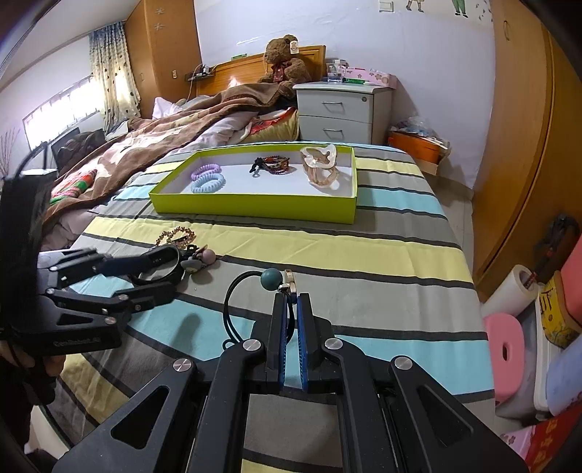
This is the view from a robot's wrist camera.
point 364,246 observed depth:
21.0 cm
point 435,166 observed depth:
93.9 cm
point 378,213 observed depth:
24.4 cm
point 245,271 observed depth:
20.1 cm
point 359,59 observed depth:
97.5 cm
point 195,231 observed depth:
24.9 cm
